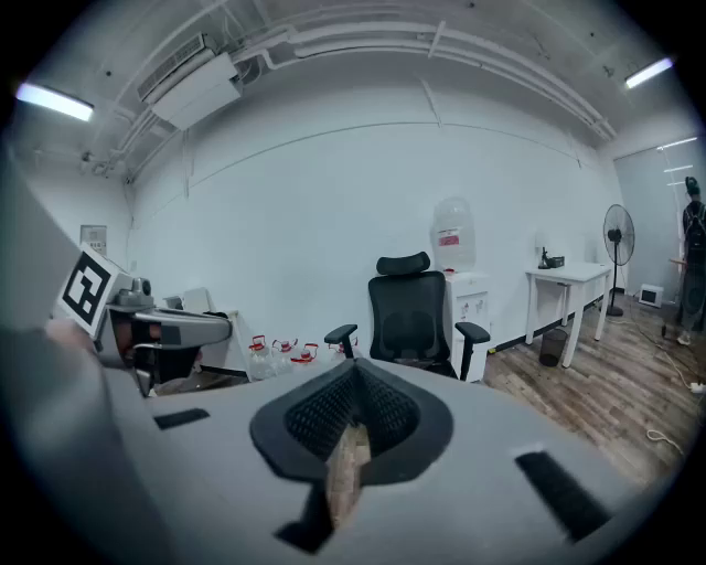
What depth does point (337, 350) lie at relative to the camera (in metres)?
1.085

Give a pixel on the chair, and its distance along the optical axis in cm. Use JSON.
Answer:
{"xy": [410, 321], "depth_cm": 100.6}

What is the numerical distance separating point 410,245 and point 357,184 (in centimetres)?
61.1

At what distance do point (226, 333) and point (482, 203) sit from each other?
1.700m

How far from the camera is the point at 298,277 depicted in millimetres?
1268

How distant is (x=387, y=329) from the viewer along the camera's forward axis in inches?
40.86

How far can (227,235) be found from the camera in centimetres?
126.5

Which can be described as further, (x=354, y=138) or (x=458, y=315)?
(x=354, y=138)

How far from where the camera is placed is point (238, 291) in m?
1.314

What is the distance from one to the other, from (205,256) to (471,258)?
7.406 feet

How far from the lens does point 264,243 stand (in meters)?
1.254

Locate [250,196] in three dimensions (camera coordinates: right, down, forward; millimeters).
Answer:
(-887, -701, 1213)

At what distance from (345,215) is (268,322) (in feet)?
3.589

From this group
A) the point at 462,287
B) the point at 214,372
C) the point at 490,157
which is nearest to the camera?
the point at 462,287

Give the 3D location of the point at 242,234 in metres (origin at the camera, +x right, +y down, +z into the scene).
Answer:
(-0.968, -0.380, 1.256)

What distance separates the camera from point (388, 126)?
108.0 cm

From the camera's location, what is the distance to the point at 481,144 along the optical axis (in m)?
1.044

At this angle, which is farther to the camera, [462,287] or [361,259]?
[361,259]

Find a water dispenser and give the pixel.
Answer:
[452,238]
